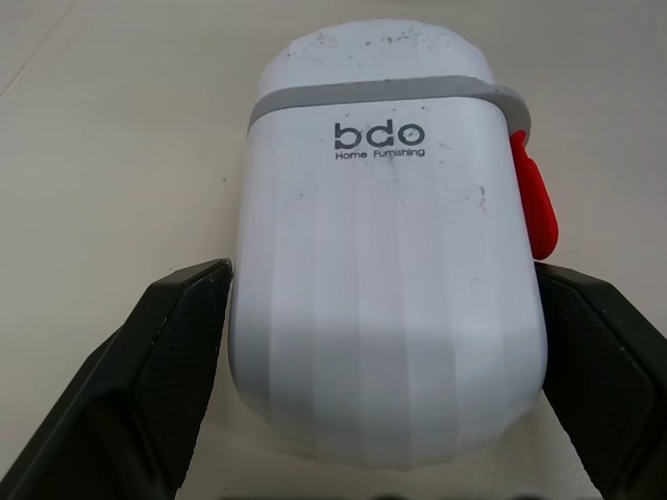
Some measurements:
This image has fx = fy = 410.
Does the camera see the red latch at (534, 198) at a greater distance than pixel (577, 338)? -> Yes.
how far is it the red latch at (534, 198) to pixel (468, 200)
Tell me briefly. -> Roughly 0.027 m.
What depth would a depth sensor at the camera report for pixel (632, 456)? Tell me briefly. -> Roughly 0.061 m from the viewpoint.
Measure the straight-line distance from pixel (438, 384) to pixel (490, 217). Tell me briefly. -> Approximately 0.033 m.
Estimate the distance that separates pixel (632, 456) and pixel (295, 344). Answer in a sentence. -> It comes to 0.056 m.
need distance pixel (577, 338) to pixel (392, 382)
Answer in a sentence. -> It's about 0.034 m.
